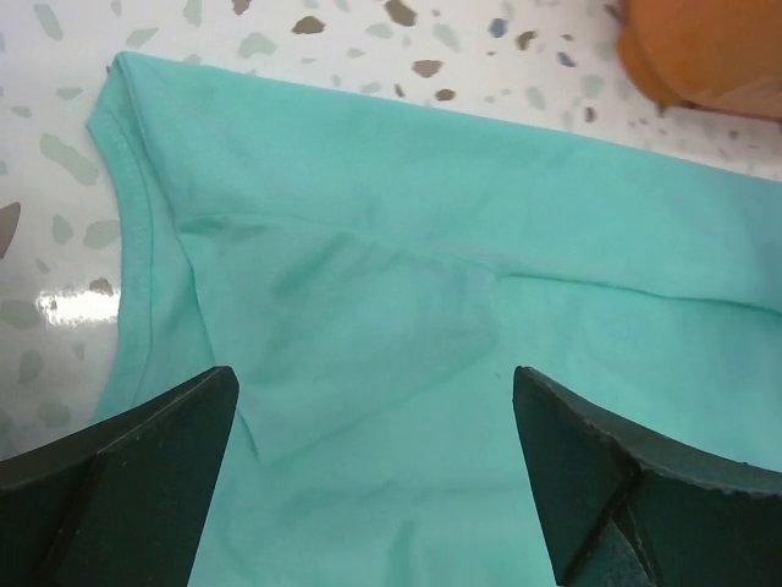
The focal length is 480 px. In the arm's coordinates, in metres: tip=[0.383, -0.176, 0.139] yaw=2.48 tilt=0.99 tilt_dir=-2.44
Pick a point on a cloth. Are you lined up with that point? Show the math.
Cloth: pixel (368, 253)
Going straight down, the gripper lands at: (314, 365)
Offset right in the image ≈ 0.030 m
Offset up in the image ≈ 0.065 m
Image right, in the arm's axes = (cos(yaw), sin(yaw)) = (cos(2.48), sin(2.48)) = (-0.789, 0.614)
Image up, in the arm's axes = (-sin(yaw), cos(yaw)) = (-0.614, -0.789)
Move = offset right * image right + offset up * image up = 0.030 * (-0.789, 0.614) + 0.065 * (-0.614, -0.789) = (-0.064, -0.033) m
Target = tip + move = (0.383, -0.176) + (-0.064, -0.033) = (0.319, -0.209) m
Distance to move = sqrt((-0.064)^2 + (-0.033)^2) = 0.072 m
Lined up (within 0.02 m)? 0.072 >= 0.02, so no
